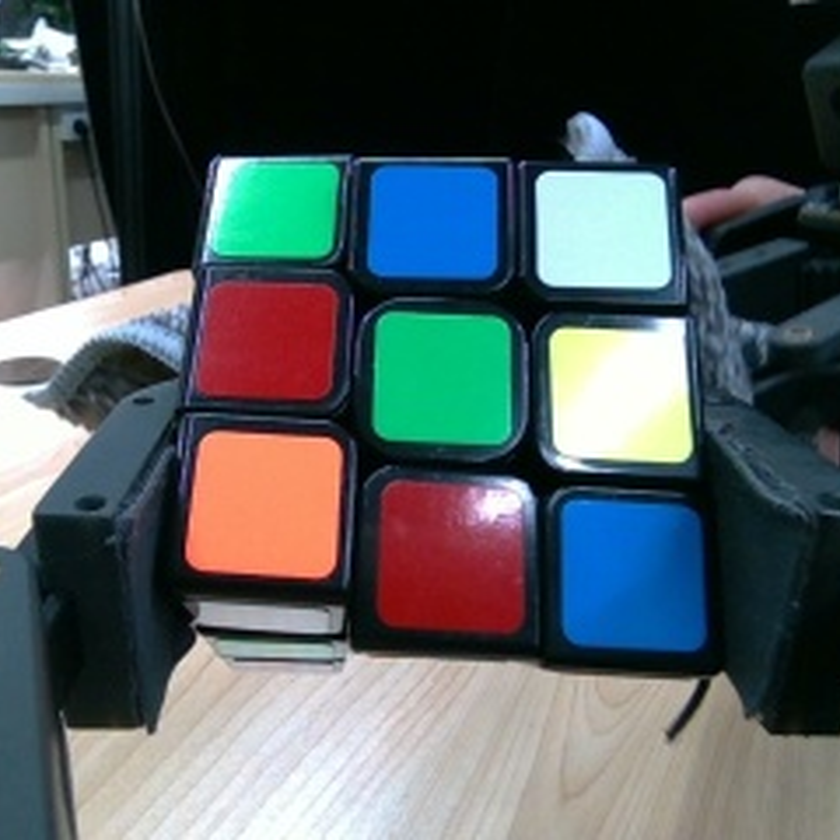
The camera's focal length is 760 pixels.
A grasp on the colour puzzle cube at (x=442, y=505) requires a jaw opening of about 60 millimeters.
